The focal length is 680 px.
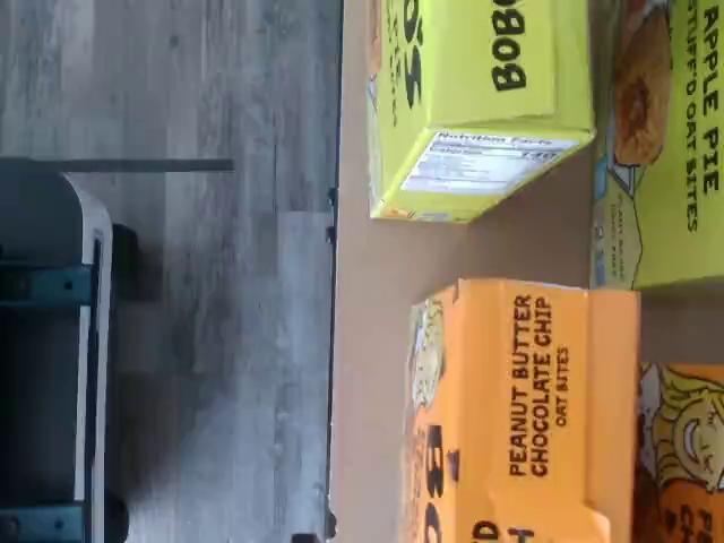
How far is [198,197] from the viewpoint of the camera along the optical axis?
0.95 metres

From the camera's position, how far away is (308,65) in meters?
0.96

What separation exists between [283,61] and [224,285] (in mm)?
326

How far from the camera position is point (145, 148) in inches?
37.29

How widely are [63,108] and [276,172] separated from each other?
1.005ft

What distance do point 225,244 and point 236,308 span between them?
0.295 feet

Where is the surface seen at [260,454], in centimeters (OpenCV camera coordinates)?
(-15.3, 23.5, 94.5)

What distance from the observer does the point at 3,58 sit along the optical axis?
95.8cm

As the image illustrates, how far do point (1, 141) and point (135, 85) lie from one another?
199 mm

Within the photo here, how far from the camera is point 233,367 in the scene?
948mm

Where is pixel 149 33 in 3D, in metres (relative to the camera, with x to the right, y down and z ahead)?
(-0.311, -0.351, 0.964)

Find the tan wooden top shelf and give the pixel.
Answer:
(385,339)

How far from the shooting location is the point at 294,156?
954mm

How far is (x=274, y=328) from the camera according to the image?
951mm

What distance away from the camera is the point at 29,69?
95.7cm
